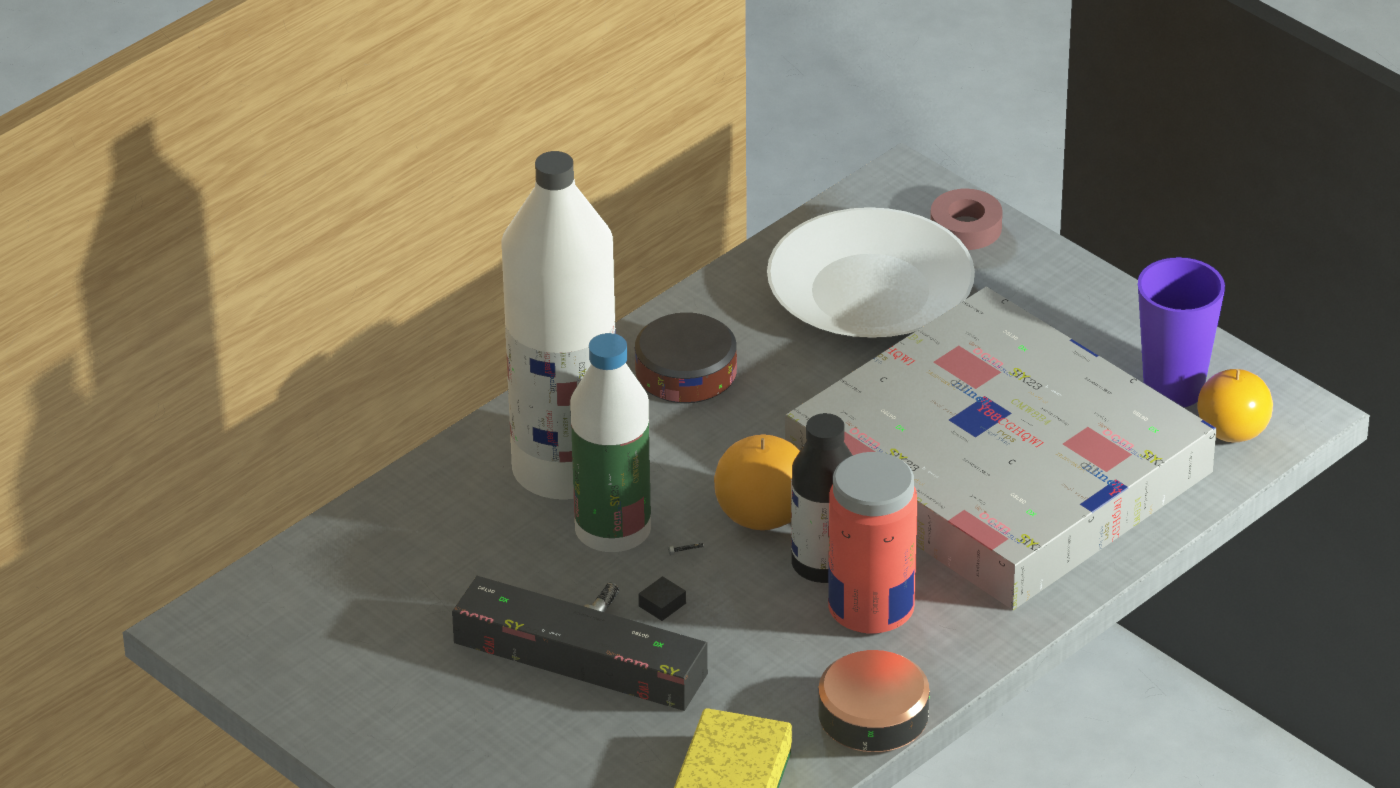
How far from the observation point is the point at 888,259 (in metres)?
4.112

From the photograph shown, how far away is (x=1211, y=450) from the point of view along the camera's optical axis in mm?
3883

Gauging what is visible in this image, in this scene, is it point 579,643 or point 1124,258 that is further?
point 1124,258

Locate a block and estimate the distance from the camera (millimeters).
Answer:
[662,598], 3772 millimeters

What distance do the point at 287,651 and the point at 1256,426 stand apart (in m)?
0.812

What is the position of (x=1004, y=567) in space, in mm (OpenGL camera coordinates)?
(240, -137, -3758)

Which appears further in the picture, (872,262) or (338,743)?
(872,262)

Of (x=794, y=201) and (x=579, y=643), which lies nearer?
(x=579, y=643)

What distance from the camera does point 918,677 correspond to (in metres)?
3.670

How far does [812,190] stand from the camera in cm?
531.0

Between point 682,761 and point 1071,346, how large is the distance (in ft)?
1.781

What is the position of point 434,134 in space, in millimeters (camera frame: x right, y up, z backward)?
(-228, 223, -4101)

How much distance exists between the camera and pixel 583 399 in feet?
12.314

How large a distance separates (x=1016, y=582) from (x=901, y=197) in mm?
538

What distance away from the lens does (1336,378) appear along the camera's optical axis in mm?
4342

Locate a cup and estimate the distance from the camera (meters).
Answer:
(1178, 325), 3.895 meters

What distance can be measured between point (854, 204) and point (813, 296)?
13.8 centimetres

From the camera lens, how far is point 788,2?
5.584m

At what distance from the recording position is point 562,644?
370.3 centimetres
